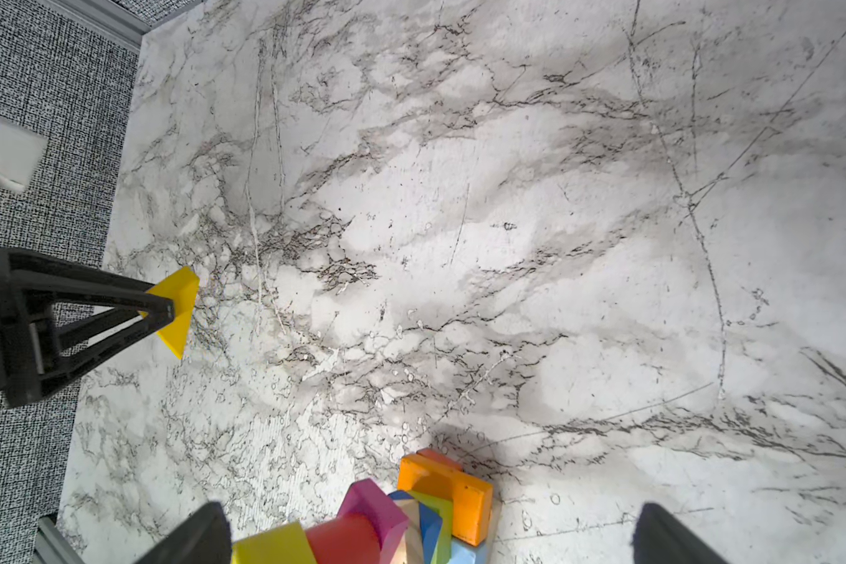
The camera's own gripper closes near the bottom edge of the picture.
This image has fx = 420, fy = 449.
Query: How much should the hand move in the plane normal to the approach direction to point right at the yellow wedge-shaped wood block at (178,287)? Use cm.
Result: left by 17.3 cm, down by 4.0 cm
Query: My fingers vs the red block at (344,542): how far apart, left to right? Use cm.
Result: left by 3.6 cm
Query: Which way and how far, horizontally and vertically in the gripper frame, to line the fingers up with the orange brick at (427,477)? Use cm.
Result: left by 0.2 cm, down by 11.7 cm
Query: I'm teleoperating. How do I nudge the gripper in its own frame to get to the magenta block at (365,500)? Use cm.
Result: left by 3.1 cm, down by 8.5 cm, forward by 7.4 cm
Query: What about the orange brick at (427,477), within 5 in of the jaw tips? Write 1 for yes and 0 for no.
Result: 0
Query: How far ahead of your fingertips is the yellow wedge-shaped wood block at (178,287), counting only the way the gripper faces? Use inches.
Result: 7.8 in
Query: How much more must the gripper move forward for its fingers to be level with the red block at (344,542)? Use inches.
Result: 2.0 in
